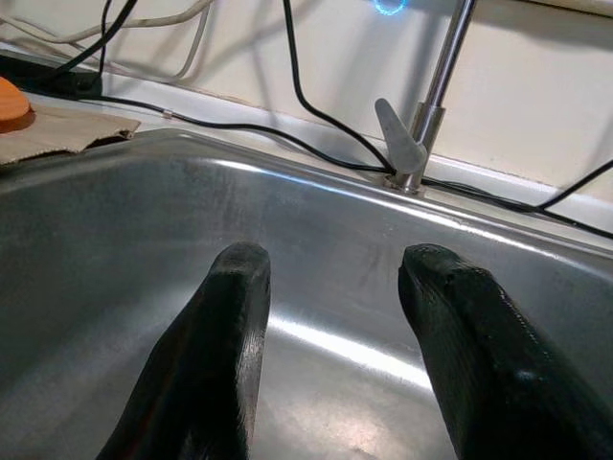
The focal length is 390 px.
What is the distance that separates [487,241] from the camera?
0.35 metres

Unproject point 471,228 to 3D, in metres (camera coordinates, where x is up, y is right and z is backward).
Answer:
(-0.005, 0.158, -0.359)

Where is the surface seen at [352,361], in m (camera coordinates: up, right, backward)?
(-0.147, 0.051, -0.402)

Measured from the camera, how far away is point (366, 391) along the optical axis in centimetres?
38.0

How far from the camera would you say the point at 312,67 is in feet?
1.47

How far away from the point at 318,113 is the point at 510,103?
209 millimetres

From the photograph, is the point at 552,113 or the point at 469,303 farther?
the point at 552,113

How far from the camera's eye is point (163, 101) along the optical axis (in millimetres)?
490

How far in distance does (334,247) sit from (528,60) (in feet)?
0.91

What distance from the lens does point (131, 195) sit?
13.03 inches

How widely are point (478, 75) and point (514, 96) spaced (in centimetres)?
4.5

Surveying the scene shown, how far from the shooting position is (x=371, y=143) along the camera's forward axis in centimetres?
45.5

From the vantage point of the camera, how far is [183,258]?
390mm

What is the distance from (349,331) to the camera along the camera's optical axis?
16.15 inches

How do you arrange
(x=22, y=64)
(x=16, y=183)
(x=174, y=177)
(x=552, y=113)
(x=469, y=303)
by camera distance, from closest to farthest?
(x=469, y=303) < (x=16, y=183) < (x=174, y=177) < (x=552, y=113) < (x=22, y=64)

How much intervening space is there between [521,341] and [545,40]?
1.419 ft

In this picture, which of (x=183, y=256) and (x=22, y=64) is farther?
(x=22, y=64)

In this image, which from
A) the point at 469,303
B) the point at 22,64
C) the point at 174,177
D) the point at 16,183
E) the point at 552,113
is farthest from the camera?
the point at 22,64

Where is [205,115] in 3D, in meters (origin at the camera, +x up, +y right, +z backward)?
(0.136, -0.126, -0.482)

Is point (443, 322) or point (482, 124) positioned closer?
point (443, 322)

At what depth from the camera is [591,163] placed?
41.1 cm

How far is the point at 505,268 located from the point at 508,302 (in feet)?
1.06

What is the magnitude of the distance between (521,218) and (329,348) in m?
0.25
